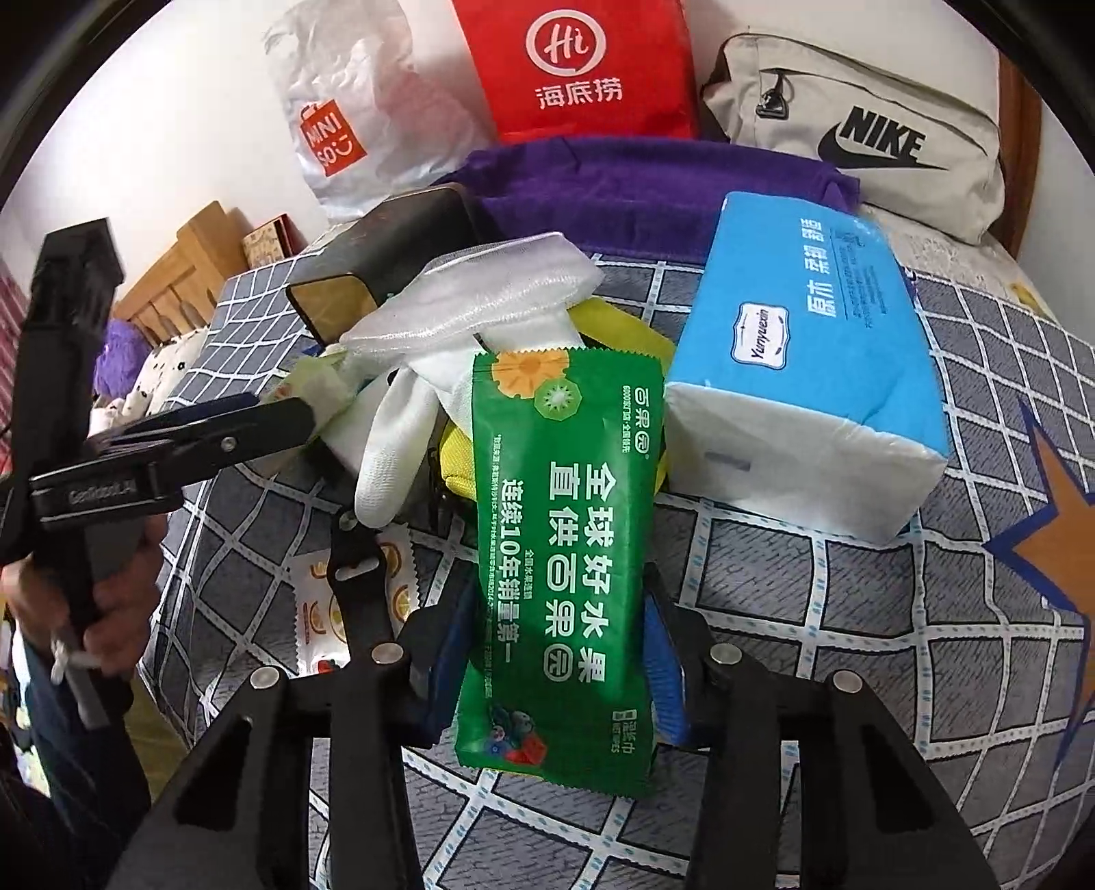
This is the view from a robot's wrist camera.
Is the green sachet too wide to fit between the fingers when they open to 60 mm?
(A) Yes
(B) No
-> (B)
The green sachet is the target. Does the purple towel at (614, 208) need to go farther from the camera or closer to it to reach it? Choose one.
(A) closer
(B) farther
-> (A)
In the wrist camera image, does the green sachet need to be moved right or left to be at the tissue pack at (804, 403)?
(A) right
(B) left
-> (A)
